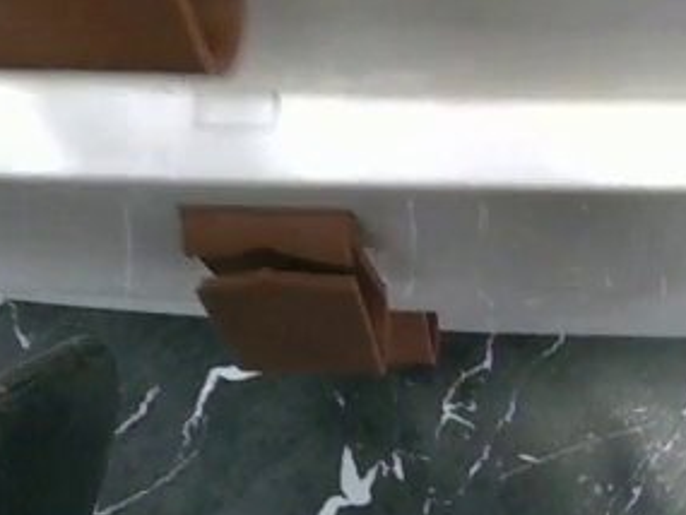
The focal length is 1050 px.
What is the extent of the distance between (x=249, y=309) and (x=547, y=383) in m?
0.13

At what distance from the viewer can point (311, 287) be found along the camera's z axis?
0.414 ft

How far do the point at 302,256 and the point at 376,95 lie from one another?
0.112 ft

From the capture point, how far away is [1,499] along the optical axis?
116 mm

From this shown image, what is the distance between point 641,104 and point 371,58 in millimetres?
23

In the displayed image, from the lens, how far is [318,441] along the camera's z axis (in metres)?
0.25

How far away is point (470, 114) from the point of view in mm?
88

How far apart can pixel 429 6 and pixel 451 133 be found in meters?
0.01

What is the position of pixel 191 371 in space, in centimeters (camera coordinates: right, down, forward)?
(-3.6, 2.8, 26.1)

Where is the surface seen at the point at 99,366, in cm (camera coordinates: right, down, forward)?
(-3.3, 1.5, 15.0)

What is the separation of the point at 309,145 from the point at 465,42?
17mm

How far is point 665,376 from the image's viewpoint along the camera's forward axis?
0.24 metres

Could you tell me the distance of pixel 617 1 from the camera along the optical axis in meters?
0.08

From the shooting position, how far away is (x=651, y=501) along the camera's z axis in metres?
0.23

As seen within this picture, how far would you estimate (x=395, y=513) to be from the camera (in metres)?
0.24

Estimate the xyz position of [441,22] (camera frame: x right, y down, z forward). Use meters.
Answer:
(0.008, -0.018, 0.079)

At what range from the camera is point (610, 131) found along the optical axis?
8.7 centimetres

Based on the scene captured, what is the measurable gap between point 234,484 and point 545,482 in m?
0.07
